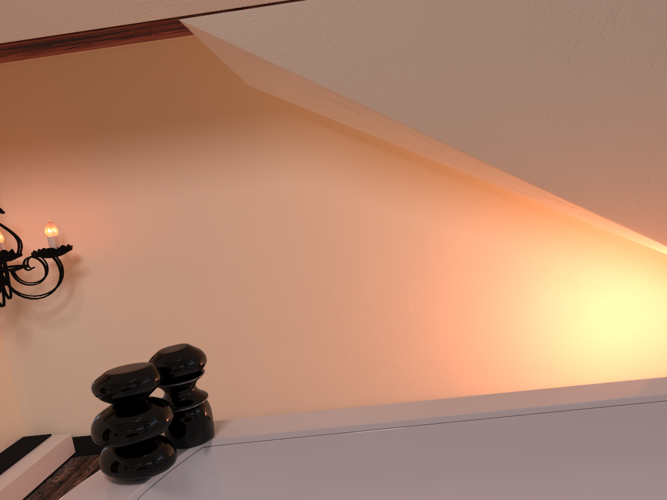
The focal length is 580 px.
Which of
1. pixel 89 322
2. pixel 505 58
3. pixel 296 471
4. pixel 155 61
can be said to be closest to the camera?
pixel 296 471

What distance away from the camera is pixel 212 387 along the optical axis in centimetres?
284

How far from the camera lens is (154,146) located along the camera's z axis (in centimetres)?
267

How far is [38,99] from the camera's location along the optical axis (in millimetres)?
2665

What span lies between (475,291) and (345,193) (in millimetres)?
757

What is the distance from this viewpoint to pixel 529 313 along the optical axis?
2.69 meters

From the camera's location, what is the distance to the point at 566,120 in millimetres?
1502

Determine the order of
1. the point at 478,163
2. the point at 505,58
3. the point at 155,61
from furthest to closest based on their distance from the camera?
the point at 155,61
the point at 478,163
the point at 505,58

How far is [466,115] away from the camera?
1482 mm

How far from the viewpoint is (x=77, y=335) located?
9.27 ft

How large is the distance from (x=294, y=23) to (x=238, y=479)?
1018mm

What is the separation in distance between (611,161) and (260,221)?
1556 millimetres

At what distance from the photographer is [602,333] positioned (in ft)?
8.82

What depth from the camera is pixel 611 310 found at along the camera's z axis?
8.75ft

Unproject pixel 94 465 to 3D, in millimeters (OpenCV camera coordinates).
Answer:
(-1156, 931, 2794)

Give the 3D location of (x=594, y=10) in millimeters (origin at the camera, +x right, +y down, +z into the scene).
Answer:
(591, -596, 1307)

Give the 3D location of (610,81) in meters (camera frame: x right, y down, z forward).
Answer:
(0.69, -0.47, 1.43)

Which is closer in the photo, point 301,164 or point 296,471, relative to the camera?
point 296,471

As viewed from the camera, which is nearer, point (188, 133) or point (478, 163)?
point (478, 163)

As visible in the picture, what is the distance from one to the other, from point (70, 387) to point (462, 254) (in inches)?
79.9

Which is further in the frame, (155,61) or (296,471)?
(155,61)

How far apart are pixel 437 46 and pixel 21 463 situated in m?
2.49

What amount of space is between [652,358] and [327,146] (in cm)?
181
